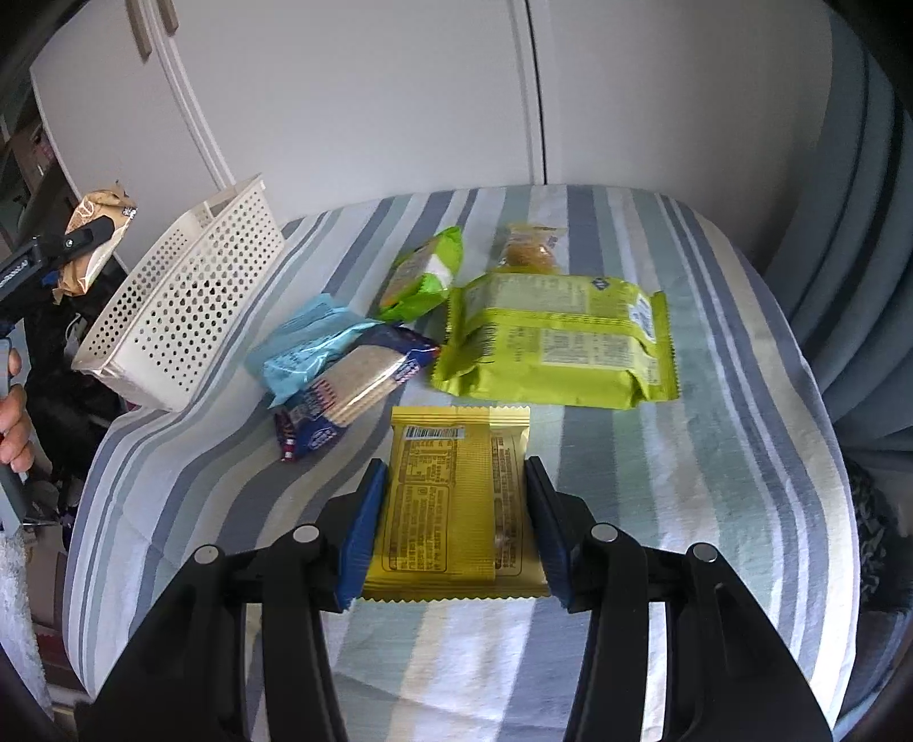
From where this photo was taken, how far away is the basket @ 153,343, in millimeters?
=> 214 millimeters
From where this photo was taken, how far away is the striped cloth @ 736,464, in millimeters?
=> 141 millimeters
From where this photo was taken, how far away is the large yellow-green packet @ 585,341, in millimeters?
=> 178 millimeters
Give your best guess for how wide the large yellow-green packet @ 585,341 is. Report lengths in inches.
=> 3 inches
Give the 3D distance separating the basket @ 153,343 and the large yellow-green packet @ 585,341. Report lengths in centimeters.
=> 32 centimeters
